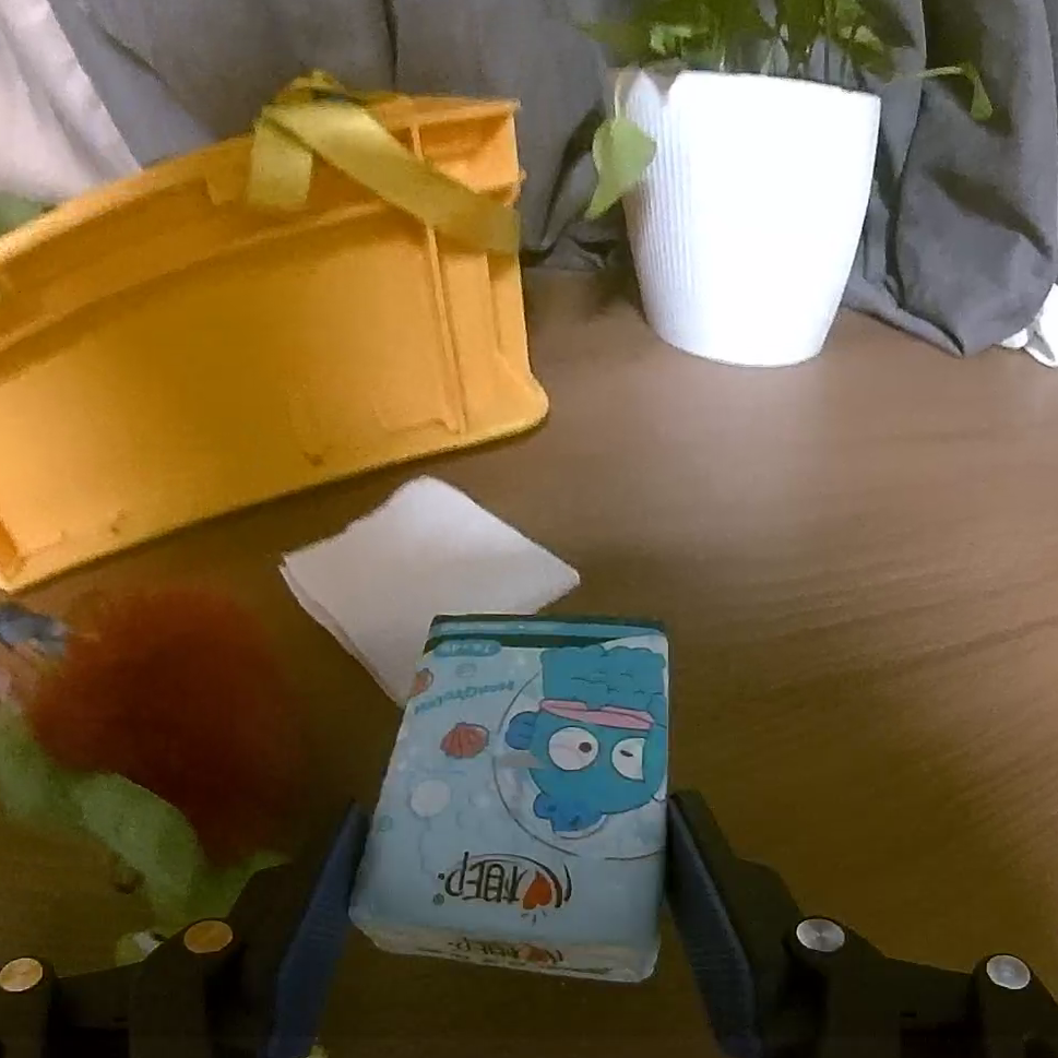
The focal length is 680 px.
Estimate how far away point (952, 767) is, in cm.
16.2
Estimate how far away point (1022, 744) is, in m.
0.162
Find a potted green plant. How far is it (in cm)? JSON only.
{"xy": [734, 154], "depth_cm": 22.3}
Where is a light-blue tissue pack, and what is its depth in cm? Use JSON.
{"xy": [515, 843], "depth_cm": 10.3}
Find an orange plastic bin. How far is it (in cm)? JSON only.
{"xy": [182, 356], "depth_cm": 21.0}
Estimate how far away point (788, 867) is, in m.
0.151
